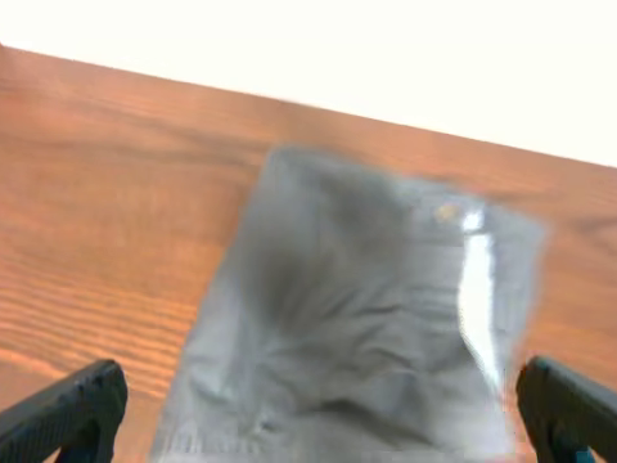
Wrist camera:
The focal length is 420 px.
pixel (441,341) depth value (mm): 374
depth to pixel (166,117) (mm): 488
pixel (550,145) distance from pixel (255,341) (mm): 407
measured distance pixel (586,259) to pixel (324,320) (mm): 283
